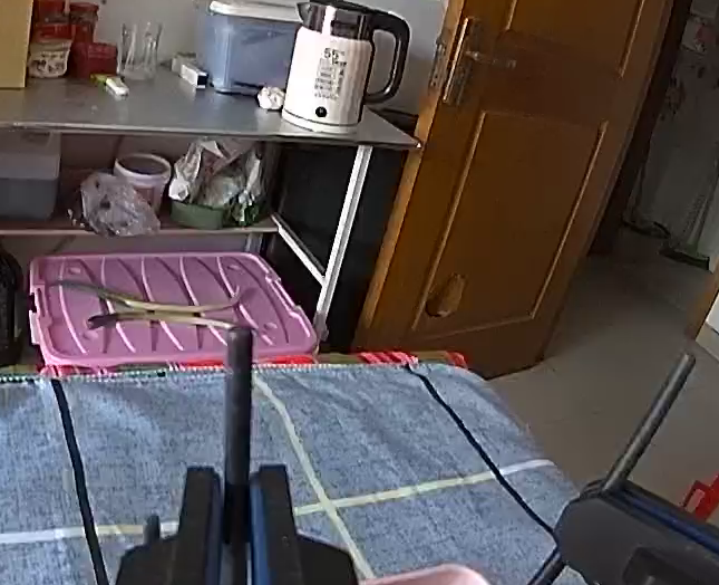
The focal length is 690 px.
further back: the spot at 573,333 or the kettle at 337,63: the spot at 573,333
the steel shelf at 75,118 depth estimate: 1.015 m
distance from camera to the pink crate at 237,284: 1.447 m
the spot at 621,186 z distance from camera: 3.162 m
